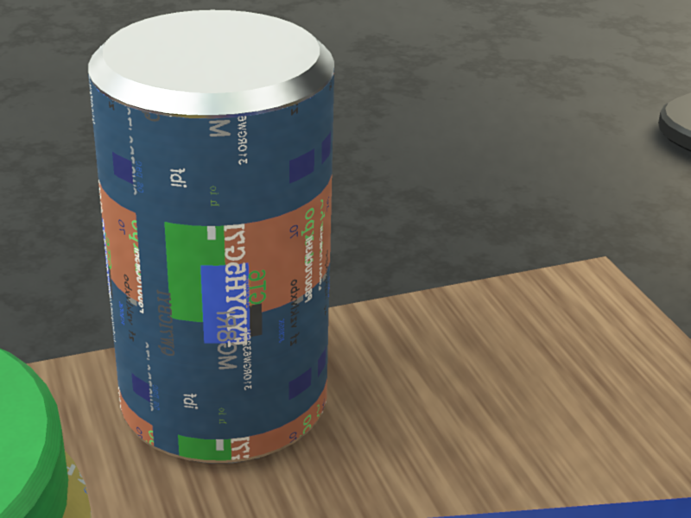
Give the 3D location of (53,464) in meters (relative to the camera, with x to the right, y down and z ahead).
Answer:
(-0.044, 0.031, 0.179)

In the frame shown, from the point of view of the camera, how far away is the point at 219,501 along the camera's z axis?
34.6 cm

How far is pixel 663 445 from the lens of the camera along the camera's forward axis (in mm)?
372

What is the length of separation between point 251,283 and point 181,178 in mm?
37

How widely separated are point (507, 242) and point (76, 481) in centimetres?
30.0

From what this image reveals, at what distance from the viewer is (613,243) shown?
0.477 m

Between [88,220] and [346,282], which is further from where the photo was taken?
[88,220]

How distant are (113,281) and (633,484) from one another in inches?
6.52

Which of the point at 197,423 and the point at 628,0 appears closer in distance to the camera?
the point at 197,423

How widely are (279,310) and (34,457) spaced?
6.17 inches

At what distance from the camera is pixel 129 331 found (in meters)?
0.341

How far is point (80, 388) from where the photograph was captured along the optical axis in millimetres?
388

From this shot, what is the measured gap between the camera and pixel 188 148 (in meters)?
0.298

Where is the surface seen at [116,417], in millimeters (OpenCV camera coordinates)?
(-73, 50, 376)

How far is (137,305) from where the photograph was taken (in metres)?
0.332

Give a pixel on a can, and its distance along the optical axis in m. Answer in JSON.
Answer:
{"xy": [217, 228], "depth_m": 0.310}

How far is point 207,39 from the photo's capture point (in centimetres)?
32.4

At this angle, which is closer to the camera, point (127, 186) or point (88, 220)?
point (127, 186)
